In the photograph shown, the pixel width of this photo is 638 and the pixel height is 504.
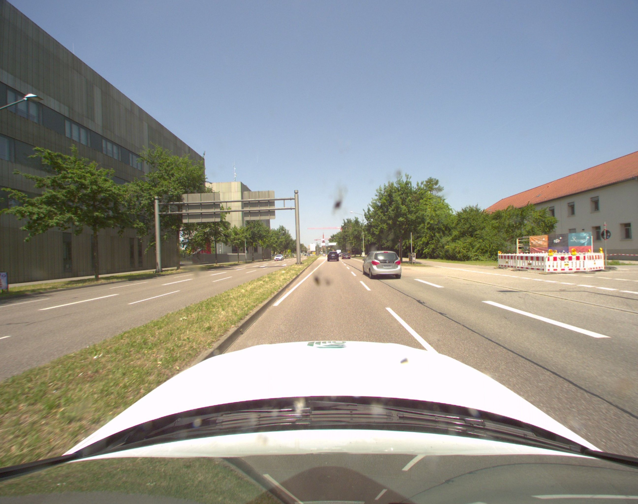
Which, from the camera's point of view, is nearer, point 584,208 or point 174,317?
point 174,317

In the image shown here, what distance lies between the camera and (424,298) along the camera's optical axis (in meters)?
7.72

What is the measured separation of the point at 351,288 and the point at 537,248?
896 inches

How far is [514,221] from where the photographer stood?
27020 mm

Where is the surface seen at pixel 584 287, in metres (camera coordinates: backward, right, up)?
(-9.05, 9.90, -1.38)

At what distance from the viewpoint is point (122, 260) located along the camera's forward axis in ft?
92.9

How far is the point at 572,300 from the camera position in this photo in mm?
7102

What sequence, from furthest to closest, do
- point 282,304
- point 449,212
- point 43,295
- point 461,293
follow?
point 449,212 → point 43,295 → point 461,293 → point 282,304

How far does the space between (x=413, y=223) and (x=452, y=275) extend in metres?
11.8

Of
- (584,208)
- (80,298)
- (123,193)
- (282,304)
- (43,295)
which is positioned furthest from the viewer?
(584,208)

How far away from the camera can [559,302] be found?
6.96 metres

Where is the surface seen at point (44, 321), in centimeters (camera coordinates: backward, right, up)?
(-618, -722, -181)

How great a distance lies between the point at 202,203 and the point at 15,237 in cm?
1353

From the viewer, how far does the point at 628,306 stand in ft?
20.4

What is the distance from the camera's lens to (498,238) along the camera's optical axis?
26872mm

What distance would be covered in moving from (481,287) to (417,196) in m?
18.4

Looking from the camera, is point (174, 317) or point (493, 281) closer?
point (174, 317)

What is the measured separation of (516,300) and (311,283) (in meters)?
7.89

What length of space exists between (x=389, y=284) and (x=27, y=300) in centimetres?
1659

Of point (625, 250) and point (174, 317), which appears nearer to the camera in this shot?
point (174, 317)

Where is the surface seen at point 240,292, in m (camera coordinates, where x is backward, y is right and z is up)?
(-7.94, -2.77, -1.39)

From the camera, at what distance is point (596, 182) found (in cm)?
2970

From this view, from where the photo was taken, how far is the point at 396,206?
24169mm
